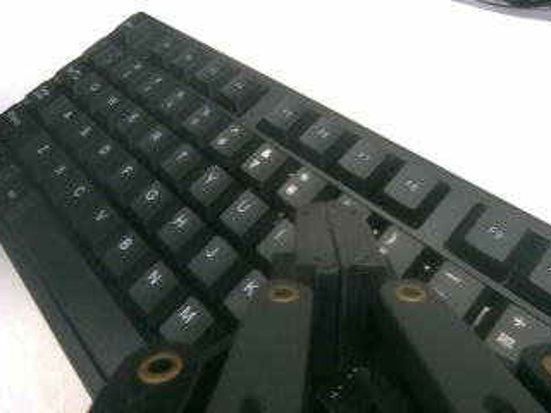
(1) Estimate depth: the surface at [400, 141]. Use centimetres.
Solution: about 15.0 cm
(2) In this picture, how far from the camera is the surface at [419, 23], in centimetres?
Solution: about 18.5 cm
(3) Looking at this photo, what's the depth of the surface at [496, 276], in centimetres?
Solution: about 10.1 cm
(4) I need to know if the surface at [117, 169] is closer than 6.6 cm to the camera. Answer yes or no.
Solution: no
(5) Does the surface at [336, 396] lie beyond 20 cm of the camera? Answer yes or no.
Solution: no
